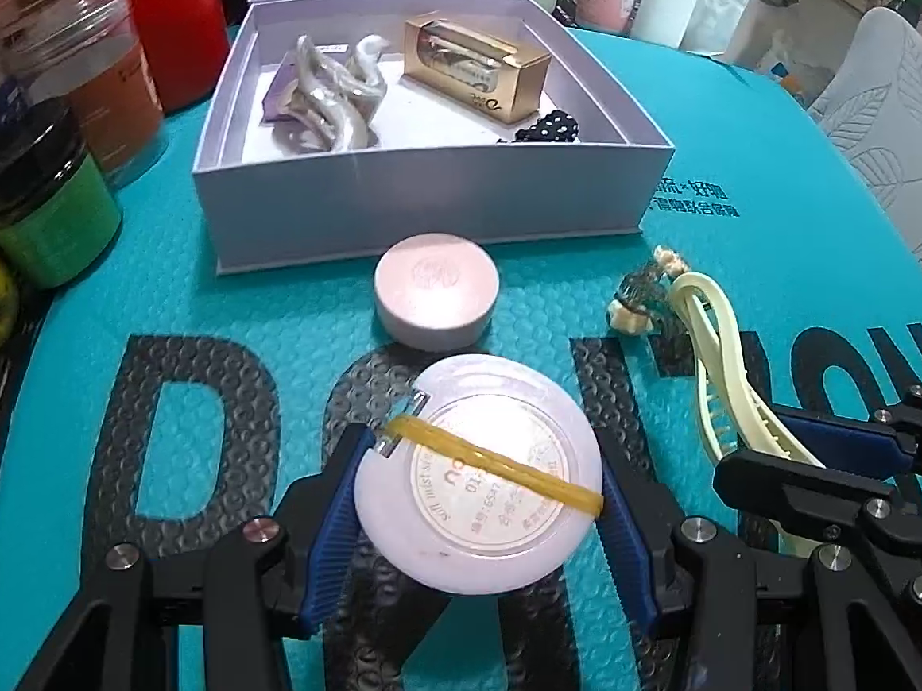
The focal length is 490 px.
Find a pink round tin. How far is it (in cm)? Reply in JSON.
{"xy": [437, 291], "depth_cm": 19.0}
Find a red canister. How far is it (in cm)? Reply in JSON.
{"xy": [163, 1], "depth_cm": 22.1}
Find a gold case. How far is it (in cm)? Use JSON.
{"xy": [476, 70], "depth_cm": 29.0}
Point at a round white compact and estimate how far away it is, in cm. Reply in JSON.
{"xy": [476, 478], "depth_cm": 9.7}
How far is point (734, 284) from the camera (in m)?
0.248
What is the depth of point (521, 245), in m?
0.241
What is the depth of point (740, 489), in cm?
11.5
